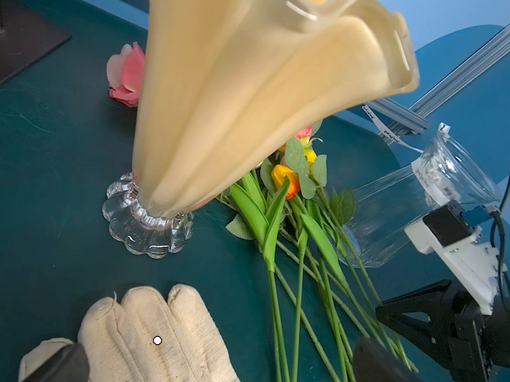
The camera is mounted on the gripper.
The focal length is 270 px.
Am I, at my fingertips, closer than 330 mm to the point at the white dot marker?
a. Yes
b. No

a

